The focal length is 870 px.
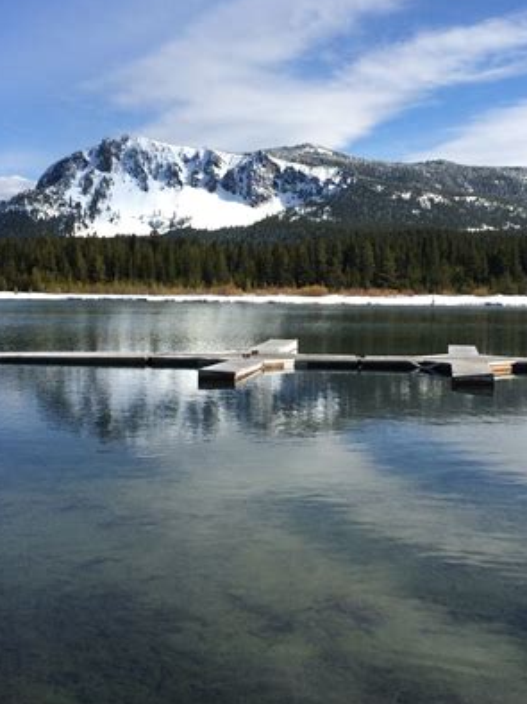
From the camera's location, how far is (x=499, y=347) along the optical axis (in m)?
50.2

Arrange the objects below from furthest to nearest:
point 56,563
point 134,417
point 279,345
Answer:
point 279,345, point 134,417, point 56,563

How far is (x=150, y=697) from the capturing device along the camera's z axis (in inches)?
347

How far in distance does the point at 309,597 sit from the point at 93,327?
58364mm

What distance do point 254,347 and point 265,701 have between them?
3945 cm

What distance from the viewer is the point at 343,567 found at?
12417 mm

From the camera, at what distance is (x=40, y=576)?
12.3m

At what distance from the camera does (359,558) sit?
12796mm

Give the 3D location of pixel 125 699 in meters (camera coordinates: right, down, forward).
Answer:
(-1.34, 3.38, 8.81)

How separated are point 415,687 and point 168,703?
2.47 meters

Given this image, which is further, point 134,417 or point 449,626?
point 134,417

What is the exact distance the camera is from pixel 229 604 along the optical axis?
11077 millimetres

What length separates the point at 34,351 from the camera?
46.1 meters

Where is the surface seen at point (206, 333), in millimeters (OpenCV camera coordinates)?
(-4185, -1393, 64075)

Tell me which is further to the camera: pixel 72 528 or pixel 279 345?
pixel 279 345

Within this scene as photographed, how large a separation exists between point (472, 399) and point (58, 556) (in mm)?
20063

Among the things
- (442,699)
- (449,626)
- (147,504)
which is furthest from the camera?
(147,504)

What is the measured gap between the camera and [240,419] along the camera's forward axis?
25.7 m

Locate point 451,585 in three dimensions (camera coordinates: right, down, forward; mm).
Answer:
(2502, 3096, 11717)

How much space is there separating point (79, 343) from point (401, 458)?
35.0 m

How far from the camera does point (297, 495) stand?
53.8 feet

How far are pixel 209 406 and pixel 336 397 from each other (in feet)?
15.8

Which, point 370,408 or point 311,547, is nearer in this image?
point 311,547
